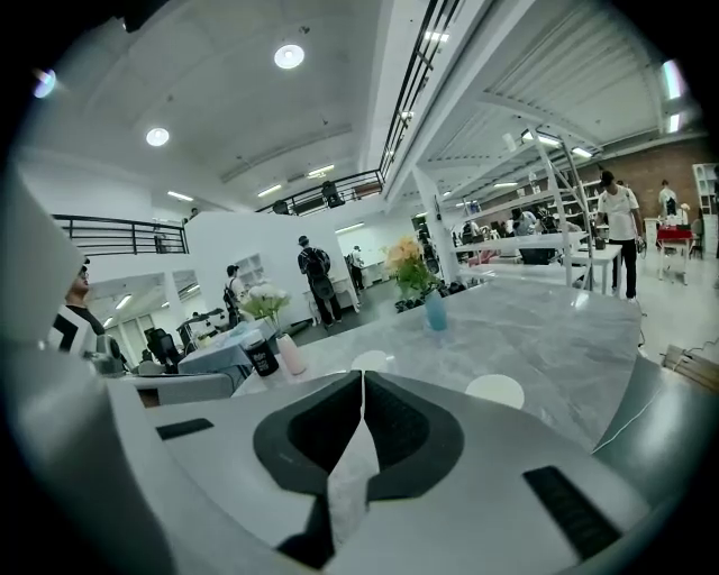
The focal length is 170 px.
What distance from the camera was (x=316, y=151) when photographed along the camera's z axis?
4.555m

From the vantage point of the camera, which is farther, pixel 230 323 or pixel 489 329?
pixel 230 323

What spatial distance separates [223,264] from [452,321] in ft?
14.513

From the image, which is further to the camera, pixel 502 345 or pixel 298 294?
pixel 298 294

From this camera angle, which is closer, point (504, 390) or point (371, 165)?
point (504, 390)

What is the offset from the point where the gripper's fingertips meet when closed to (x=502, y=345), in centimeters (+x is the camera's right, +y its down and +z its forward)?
(31.7, 7.0, 20.2)

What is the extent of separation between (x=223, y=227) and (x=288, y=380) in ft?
14.341

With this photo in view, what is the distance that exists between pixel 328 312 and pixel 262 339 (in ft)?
9.202

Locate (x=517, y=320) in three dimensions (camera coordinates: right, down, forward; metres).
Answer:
(0.410, 0.080, 0.360)

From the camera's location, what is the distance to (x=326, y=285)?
3056 millimetres

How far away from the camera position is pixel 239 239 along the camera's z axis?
10.464 ft

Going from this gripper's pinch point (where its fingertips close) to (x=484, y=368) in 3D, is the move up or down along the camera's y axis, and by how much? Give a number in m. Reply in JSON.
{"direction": "down", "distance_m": 0.100}

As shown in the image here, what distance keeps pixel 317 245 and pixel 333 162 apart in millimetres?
3606

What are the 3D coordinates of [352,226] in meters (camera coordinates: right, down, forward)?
(-0.389, -2.066, 5.227)

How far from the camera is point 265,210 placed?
183.99 inches

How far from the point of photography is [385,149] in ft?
11.713

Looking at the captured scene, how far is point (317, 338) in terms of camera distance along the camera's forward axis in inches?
106.91

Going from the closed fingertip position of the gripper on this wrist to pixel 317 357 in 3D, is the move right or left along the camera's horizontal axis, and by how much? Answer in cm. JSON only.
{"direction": "left", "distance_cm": 15.4}

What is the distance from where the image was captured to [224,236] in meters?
3.119

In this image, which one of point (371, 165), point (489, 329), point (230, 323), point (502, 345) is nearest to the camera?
point (502, 345)

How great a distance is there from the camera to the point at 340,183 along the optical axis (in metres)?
4.872

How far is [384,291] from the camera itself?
174.60 inches

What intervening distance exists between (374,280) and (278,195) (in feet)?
14.299

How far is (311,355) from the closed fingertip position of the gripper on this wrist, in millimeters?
537

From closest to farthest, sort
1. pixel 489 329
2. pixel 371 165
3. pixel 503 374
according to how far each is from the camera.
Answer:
pixel 503 374 < pixel 489 329 < pixel 371 165

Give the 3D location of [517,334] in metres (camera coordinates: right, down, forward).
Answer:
(0.365, 0.104, 0.317)

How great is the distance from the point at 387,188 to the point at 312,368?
478.4 centimetres
